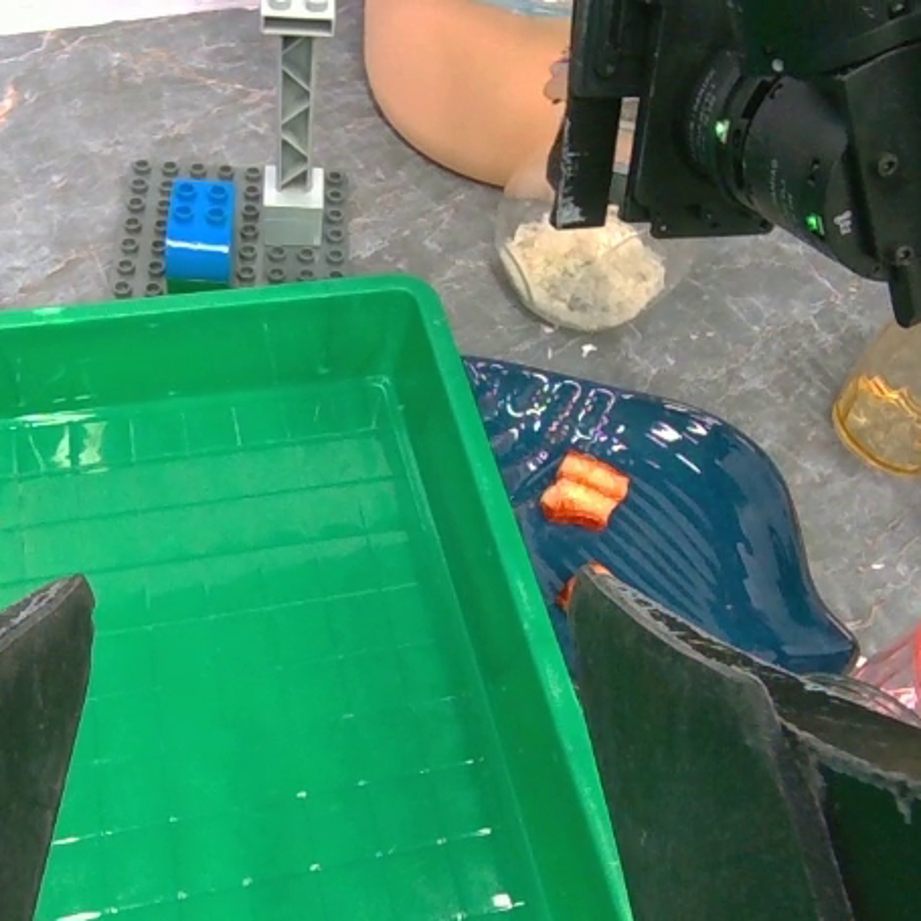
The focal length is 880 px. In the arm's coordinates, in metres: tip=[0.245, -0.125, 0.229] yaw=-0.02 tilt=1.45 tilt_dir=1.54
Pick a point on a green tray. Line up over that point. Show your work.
Green tray: pixel (213, 450)
Spot straight below the gripper: (290, 846)
Offset right in the image: about -0.043 m
Offset up in the image: about 0.177 m
Image right, in the arm's axes = (cos(yaw), sin(yaw)) = (cos(-0.02), sin(-0.02)) = (1.000, -0.020)
Image up, in the arm's axes = (-sin(yaw), cos(yaw)) = (0.020, 1.000)
Move = offset right * image right + offset up * image up = -0.043 * (1.000, -0.020) + 0.177 * (0.020, 1.000) = (-0.039, 0.178) m
Target = tip + move = (0.245, -0.125) + (-0.039, 0.178) = (0.206, 0.053) m
Length of the move = sqrt((-0.039)^2 + 0.178^2) = 0.182 m
Lined up to begin with (within 0.02 m)? 0.182 >= 0.02, so no
